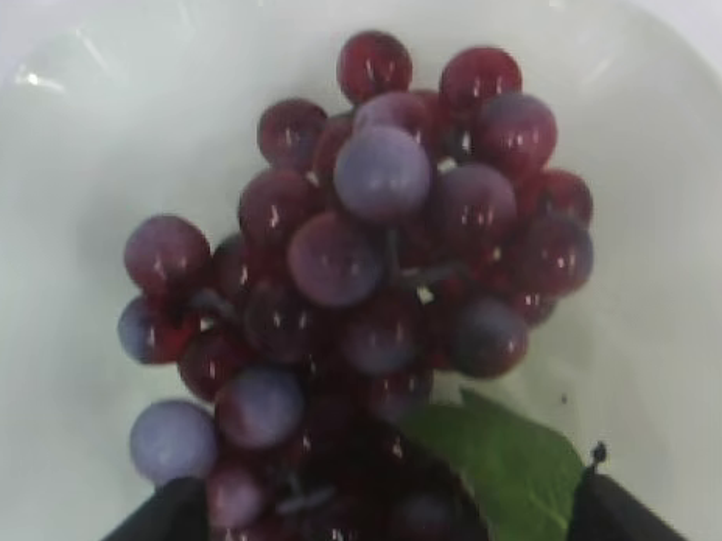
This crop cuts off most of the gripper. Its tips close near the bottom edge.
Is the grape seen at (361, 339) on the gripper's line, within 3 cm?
yes

